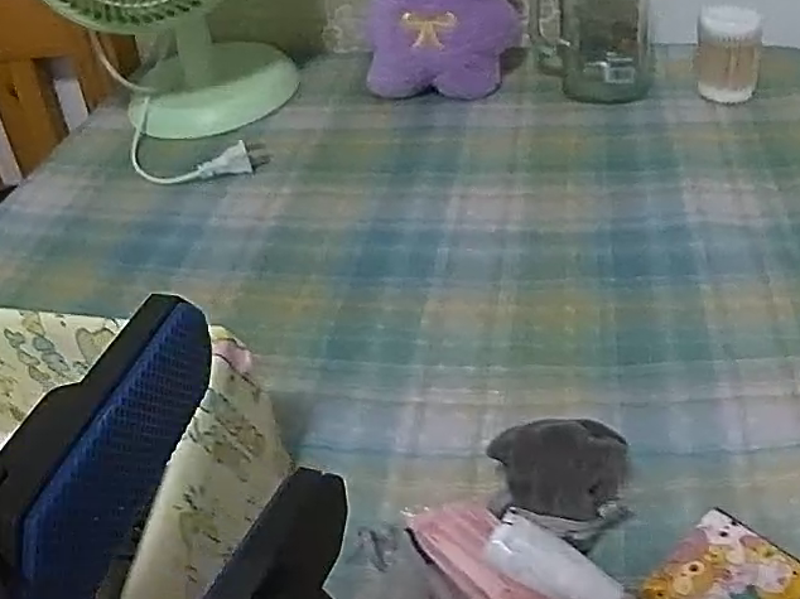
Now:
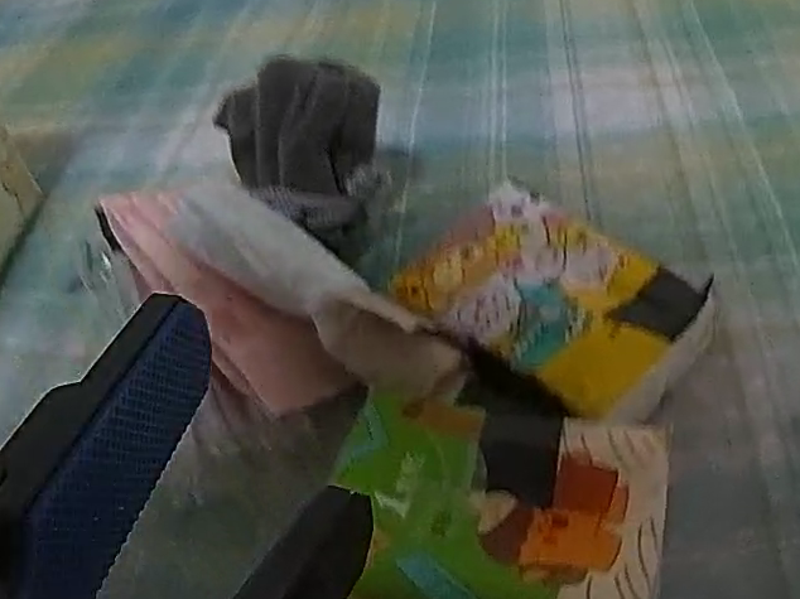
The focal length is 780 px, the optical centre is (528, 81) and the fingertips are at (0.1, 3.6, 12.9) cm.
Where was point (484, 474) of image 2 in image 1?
out of view
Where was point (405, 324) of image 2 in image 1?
out of view
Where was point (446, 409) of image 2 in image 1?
out of view
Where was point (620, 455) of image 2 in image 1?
out of view
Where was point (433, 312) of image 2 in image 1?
out of view
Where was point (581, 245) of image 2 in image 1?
[767, 559]
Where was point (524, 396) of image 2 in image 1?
out of view
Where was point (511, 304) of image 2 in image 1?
out of view
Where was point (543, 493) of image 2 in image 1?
out of view
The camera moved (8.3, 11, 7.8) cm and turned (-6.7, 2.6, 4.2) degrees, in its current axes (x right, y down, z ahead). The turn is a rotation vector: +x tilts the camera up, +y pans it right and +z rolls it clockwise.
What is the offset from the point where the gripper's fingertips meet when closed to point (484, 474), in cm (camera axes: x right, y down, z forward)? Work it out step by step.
Match in image 1: out of view, so can't triangulate
Depth ≈ 15.0 cm
Right of the camera ≈ -0.9 cm
Down from the camera ≈ 8.3 cm
From the fingertips = (right, down, depth) - fingertips = (-0.9, 8.3, 15.0) - (0.1, 3.6, 12.9) = (-1.0, 4.7, 2.1) cm
Would closing now pinch that exact spot? no
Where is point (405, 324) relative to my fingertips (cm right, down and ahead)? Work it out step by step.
Match in image 1: out of view, so can't triangulate
Depth ≈ 17.7 cm
Right of the camera ≈ -2.9 cm
Down from the camera ≈ 5.8 cm
From the fingertips = (right, down, depth) - fingertips = (-2.9, 5.8, 17.7) - (0.1, 3.6, 12.9) = (-3.0, 2.2, 4.8) cm
Would closing now pinch that exact spot? no
